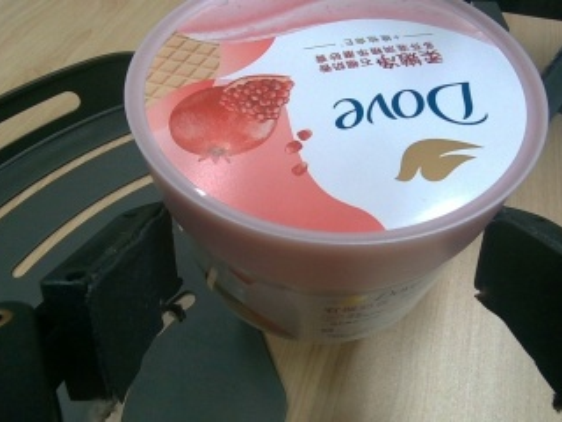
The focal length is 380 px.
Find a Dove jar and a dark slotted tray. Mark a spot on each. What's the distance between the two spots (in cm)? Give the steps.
Dove jar: pixel (339, 118), depth ~ 7.3 cm
Dark slotted tray: pixel (208, 380), depth ~ 15.9 cm
Difference across the image ~ 9.9 cm
Depth difference = 15.9 - 7.3 = 8.6 cm
Total distance = sqrt(difference across the image**2 + depth difference**2) = sqrt(9.9**2 + 8.6**2) = 13.1 cm
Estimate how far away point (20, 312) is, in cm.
6.2
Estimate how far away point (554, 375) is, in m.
0.070
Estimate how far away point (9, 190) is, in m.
0.218
